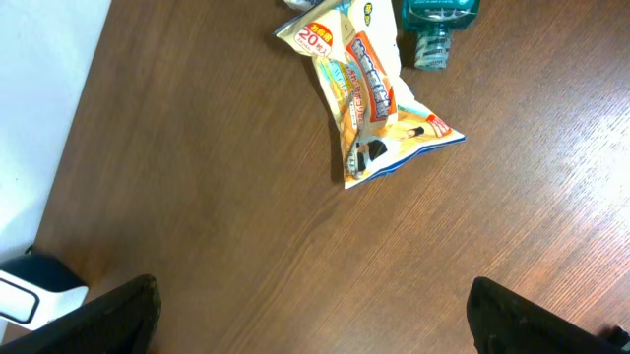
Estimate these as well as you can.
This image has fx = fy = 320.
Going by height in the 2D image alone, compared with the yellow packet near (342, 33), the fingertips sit lower.
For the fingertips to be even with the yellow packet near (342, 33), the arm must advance 26.3 cm.
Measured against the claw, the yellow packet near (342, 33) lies right.
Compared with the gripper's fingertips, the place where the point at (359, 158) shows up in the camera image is higher.
